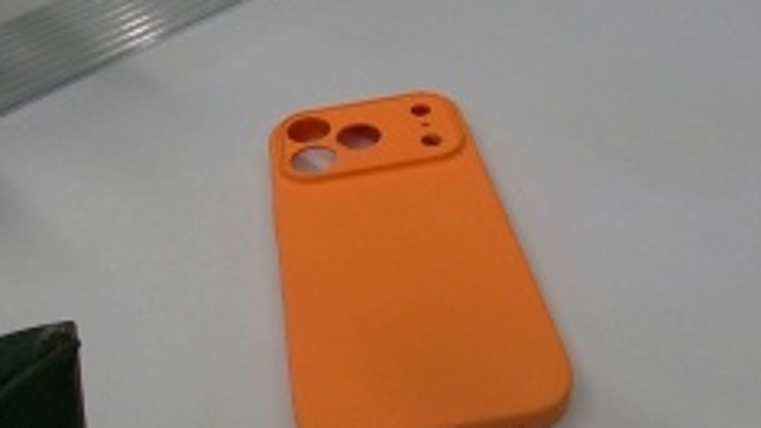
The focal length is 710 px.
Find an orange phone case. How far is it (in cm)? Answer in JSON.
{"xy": [429, 364], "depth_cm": 19.1}
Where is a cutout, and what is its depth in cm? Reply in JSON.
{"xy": [357, 137], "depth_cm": 27.0}
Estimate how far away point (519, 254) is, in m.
0.216
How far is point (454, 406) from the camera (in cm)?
18.1
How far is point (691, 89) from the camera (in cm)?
28.4
